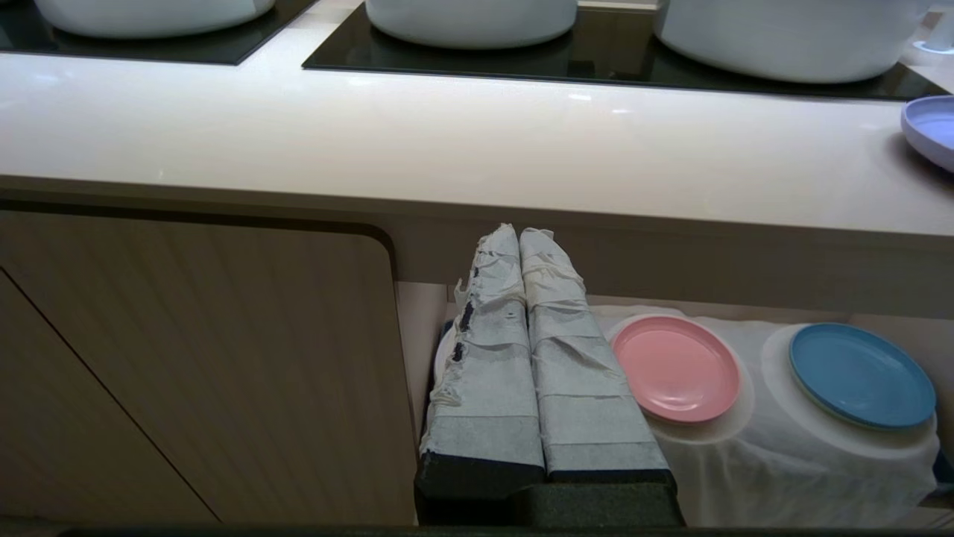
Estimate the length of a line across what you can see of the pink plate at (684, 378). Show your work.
Physical span ≈ 19.4 cm
Edges: (657, 315), (703, 421)
Apparent span = √((703 − 657)² + (421 − 315)²) = 116 px
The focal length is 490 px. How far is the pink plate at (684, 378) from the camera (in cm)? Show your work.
Depth = focal length × physical span / apparent span = 490 × 19.4 / 116 = 81.9 cm
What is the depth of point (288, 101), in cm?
54.8
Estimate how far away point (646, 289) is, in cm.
46.1
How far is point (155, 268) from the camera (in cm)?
48.2
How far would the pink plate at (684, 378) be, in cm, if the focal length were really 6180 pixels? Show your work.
Depth = focal length × physical span / apparent span = 6180 × 19.4 / 116 = 1033.6 cm
